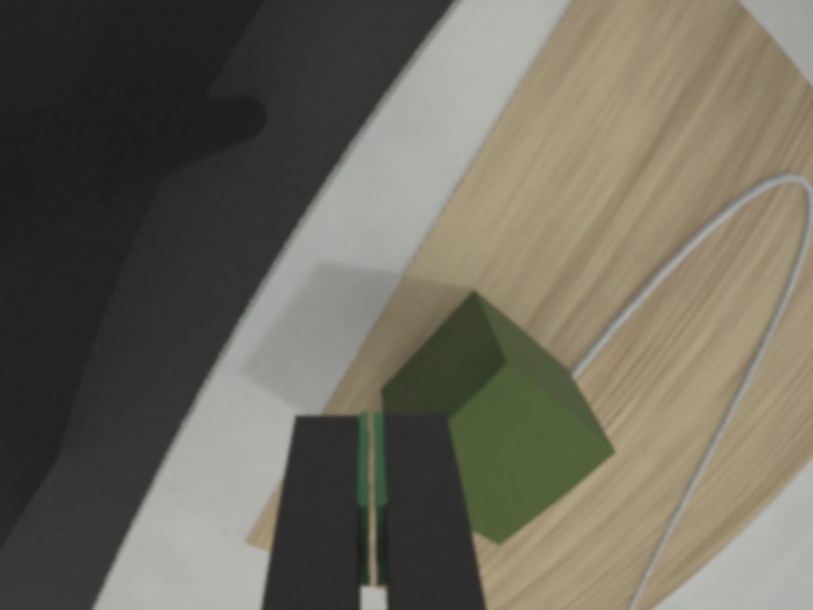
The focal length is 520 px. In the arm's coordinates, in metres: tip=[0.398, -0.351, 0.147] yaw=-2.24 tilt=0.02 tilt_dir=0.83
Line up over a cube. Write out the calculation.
Cube: pixel (502, 415)
Going straight down, the gripper lands at: (373, 260)
Offset right in the picture ≈ 0.042 m
Offset up in the picture ≈ -0.033 m
Picture right, in the arm's axes = (cos(yaw), sin(yaw)) = (cos(-2.24), sin(-2.24)) = (-0.620, -0.784)
Picture up, in the arm's axes = (-sin(yaw), cos(yaw)) = (0.784, -0.620)
Move = offset right × picture right + offset up × picture up = 0.042 × (-0.620, -0.784) + (-0.033) × (0.784, -0.620) = (-0.052, -0.012) m
Target = tip + move = (0.398, -0.351) + (-0.052, -0.012) = (0.346, -0.363) m
Distance to move = √((-0.052)² + (-0.012)²) = 0.053 m
Already lined up (within 0.02 m)? 0.053 ≥ 0.02, so no
